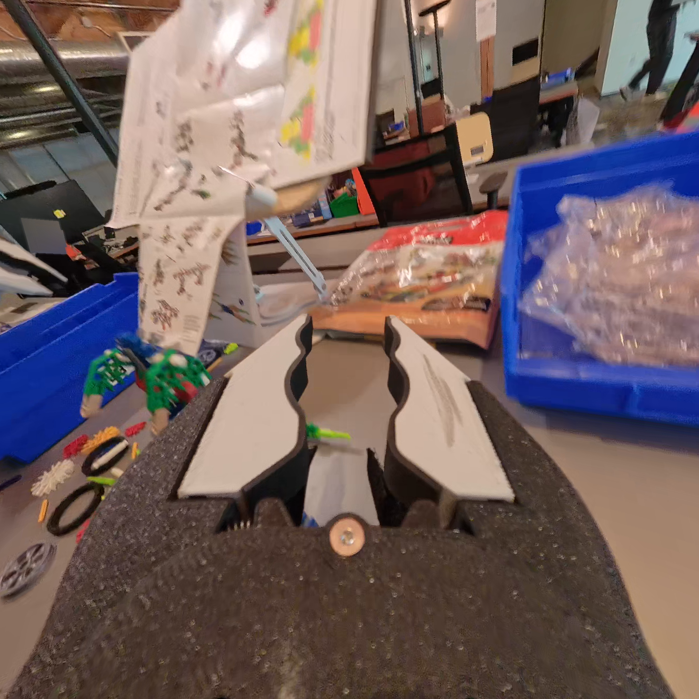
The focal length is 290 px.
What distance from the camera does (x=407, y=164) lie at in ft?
3.72

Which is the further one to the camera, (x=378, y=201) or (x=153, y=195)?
(x=378, y=201)

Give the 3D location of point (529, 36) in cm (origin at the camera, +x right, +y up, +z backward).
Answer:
(305.7, 531.7, -498.9)

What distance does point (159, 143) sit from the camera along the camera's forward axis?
39.7 centimetres

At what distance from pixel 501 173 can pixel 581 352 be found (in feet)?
4.98

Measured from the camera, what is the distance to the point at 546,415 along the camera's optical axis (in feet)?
0.71

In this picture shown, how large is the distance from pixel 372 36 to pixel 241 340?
0.31 meters

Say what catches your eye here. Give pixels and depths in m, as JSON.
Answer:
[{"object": "toy bag", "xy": [416, 272], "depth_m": 0.421}, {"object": "grey table", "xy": [617, 486], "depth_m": 0.170}]

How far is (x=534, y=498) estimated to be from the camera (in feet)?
0.20

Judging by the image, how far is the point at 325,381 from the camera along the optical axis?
313mm

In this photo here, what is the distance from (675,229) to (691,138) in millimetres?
134

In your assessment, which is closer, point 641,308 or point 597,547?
point 597,547

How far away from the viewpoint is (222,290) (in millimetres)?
335

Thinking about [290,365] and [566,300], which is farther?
[566,300]

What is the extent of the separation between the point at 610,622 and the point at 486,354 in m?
0.25

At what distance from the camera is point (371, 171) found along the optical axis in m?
1.25

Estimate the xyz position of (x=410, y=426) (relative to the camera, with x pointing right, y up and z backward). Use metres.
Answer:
(0.016, -0.021, -0.078)

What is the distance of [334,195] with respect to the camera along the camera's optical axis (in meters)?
2.37
